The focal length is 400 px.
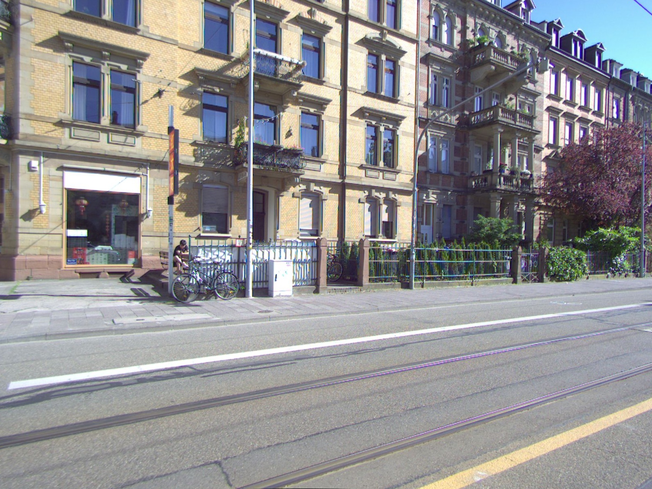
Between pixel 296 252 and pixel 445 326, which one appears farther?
pixel 296 252

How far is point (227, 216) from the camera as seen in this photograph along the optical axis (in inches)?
664

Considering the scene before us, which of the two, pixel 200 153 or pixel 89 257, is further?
pixel 200 153

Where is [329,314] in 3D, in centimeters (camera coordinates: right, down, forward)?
(6, 147, 873)

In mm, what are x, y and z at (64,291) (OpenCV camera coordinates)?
(-6735, 1164, 9964)

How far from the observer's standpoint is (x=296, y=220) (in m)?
18.7

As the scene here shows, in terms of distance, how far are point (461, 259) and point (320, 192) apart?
23.2ft

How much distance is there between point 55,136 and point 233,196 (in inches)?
262

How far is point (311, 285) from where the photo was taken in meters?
12.1

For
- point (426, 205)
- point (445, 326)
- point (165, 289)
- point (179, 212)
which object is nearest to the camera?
point (445, 326)

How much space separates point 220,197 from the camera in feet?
55.2

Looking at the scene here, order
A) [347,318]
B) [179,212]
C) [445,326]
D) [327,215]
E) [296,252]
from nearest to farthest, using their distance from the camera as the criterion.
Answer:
[445,326] → [347,318] → [296,252] → [179,212] → [327,215]

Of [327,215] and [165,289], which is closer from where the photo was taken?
[165,289]

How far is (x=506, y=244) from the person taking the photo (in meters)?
21.8

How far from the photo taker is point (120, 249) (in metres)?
14.8

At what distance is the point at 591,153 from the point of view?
2488 centimetres

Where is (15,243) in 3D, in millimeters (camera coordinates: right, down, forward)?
(-10150, -40, 12587)

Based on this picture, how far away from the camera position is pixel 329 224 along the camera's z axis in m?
19.7

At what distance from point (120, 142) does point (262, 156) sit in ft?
17.7

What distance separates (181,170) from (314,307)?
31.0 feet

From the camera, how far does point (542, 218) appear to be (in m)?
30.3

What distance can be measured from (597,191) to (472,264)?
458 inches

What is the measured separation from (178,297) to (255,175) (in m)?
8.84
